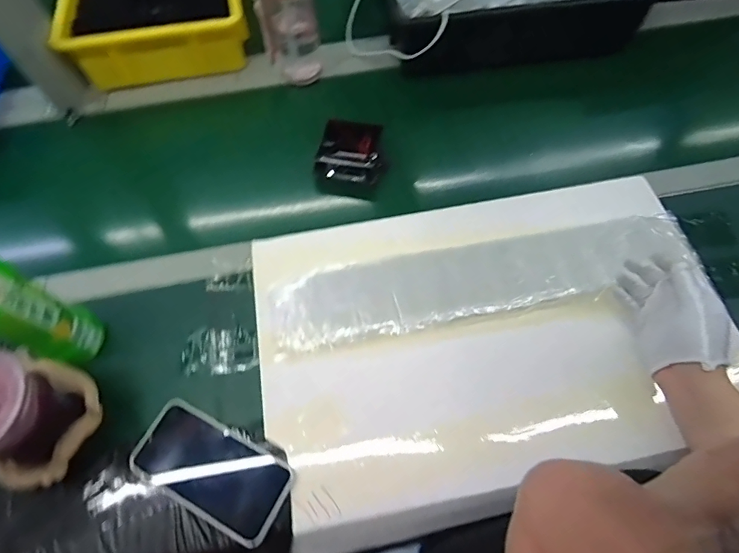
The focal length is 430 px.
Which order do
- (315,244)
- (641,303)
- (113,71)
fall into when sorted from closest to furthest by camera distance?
(641,303)
(315,244)
(113,71)

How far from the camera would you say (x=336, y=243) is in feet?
1.901

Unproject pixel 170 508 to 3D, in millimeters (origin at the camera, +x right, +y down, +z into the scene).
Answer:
(-192, 224, 415)

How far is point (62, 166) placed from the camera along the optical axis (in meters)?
0.734

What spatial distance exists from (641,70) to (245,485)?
884 millimetres

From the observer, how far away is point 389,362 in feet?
1.621

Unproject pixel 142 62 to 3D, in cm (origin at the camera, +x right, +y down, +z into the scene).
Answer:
(-34.5, -32.4, 65.3)

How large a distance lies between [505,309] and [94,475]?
1.512ft

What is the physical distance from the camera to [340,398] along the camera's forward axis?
0.478 metres

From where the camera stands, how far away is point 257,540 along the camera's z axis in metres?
0.401

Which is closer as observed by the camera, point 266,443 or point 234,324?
point 266,443

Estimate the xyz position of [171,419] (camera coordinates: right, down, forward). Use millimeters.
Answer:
(-210, 153, 458)

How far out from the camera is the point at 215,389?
1.560 feet

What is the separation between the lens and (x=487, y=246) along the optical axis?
1.665 ft

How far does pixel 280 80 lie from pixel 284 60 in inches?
1.23

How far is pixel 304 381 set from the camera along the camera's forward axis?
471 mm

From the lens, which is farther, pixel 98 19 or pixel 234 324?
pixel 98 19

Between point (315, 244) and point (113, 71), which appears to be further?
point (113, 71)

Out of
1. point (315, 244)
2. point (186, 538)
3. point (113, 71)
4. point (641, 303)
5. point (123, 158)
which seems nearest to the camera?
point (186, 538)

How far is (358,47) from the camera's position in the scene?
28.07 inches

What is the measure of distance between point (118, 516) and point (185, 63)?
624 mm

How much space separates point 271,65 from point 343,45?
131mm

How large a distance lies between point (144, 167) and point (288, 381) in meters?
0.557
